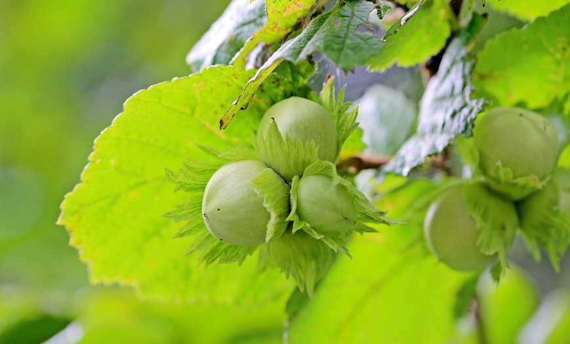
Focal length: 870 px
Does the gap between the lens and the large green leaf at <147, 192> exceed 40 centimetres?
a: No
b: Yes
a: No
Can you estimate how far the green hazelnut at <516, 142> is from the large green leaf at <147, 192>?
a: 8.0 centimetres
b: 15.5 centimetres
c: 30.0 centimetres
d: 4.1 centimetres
a: 8.0 centimetres
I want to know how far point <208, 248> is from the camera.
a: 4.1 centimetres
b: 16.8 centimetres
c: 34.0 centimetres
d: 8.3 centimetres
b: 16.8 centimetres
